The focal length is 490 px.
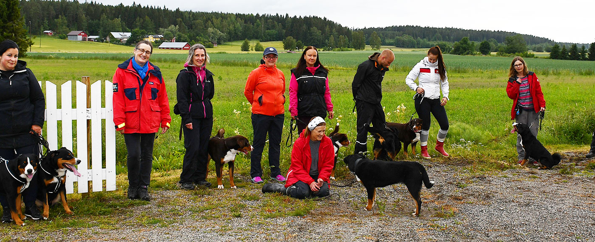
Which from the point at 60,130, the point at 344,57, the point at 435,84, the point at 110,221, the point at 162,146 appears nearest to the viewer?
the point at 110,221

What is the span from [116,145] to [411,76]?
5.70 metres

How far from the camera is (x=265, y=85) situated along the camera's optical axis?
6.54 metres

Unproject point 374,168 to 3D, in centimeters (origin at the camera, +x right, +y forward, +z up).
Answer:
(84, 531, -52)

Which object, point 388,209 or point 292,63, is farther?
point 292,63

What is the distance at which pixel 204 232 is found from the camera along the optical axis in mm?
4764

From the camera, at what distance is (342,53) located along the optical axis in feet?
244

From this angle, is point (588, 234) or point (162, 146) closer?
point (588, 234)

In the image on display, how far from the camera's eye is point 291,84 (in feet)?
22.0

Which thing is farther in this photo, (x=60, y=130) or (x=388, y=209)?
(x=60, y=130)

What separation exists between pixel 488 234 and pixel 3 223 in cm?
473

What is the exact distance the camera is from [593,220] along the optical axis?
480 centimetres

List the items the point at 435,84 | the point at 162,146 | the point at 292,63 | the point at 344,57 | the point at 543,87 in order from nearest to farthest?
1. the point at 435,84
2. the point at 162,146
3. the point at 543,87
4. the point at 292,63
5. the point at 344,57

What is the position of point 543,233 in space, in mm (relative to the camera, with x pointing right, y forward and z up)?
(2311, 4475, -1058)

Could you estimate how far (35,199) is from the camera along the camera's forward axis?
17.4 feet

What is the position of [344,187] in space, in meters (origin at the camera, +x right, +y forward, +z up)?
(0.63, 6.51, -0.88)

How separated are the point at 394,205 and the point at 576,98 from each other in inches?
646

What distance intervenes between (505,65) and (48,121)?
1912 inches

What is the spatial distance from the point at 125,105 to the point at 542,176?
5772mm

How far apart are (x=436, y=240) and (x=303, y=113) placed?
2.96 meters

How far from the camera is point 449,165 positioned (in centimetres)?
783

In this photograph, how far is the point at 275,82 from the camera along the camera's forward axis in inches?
260

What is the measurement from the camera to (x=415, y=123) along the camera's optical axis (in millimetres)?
8017
